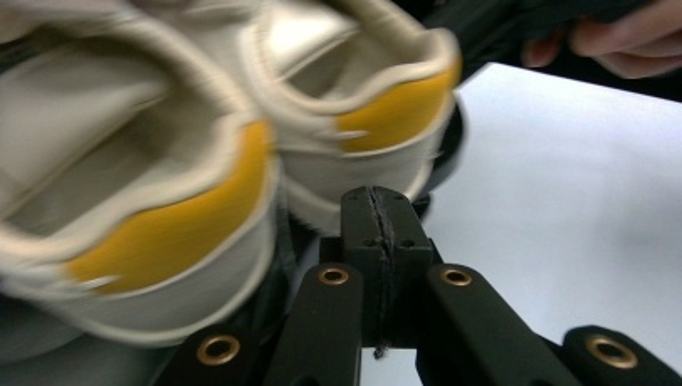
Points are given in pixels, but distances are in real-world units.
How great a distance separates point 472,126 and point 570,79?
5.81 inches

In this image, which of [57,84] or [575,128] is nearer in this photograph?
[57,84]

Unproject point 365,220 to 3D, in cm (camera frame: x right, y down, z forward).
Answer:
(0.6, 0.7, 8.9)

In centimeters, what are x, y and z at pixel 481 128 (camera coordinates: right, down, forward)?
(13.4, -6.2, 34.9)

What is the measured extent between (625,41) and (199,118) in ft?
0.526

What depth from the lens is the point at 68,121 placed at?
89 millimetres

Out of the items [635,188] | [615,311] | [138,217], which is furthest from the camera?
[635,188]

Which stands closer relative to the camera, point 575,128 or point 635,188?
point 635,188

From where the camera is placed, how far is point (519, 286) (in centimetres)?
23.8

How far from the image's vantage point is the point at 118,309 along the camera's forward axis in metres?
0.078

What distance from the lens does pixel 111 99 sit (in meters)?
0.093

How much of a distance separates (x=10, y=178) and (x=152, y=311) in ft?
0.150

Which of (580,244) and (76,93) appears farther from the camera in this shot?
(580,244)

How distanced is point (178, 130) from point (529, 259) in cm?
23.8

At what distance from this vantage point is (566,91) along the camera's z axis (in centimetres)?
38.5

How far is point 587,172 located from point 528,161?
0.153ft

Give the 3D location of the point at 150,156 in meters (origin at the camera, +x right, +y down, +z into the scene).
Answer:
(-0.061, -0.012, 0.116)

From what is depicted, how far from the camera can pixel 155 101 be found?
101 mm

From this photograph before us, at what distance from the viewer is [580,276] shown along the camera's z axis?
0.242m

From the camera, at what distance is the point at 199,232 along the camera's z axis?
7.2 centimetres

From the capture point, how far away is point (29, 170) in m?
0.087

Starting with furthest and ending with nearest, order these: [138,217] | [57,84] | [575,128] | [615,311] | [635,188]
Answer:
1. [575,128]
2. [635,188]
3. [615,311]
4. [57,84]
5. [138,217]

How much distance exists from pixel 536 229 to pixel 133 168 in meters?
0.262
